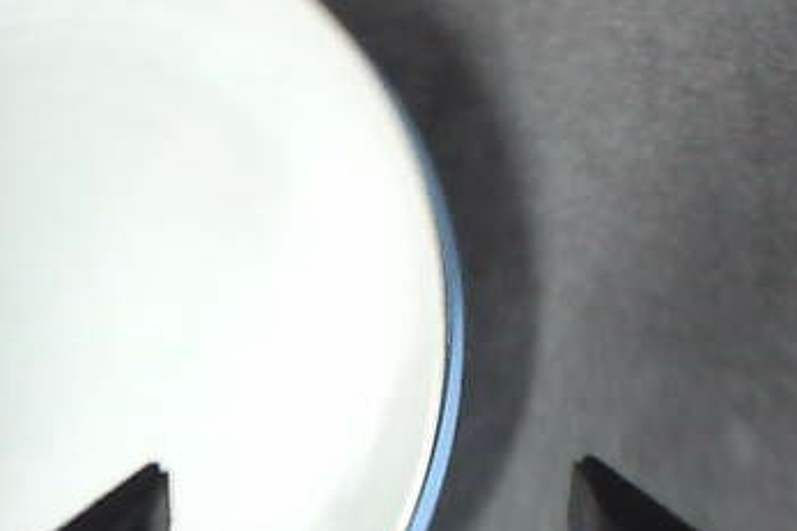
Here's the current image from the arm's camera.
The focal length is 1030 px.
So if I just push forward from here, do I pass within 4 centimeters of the blue plate near (442, 368)? yes
Where's the white plate near (26, 320) relative to the claw, left or right? left
how much further forward from the gripper tips to the blue plate near (442, 368) 7.3 centimeters
Ignoring left-right and up-down, how far ahead of the fingers along the gripper's axis is the white plate near (26, 320)? 12.6 centimeters
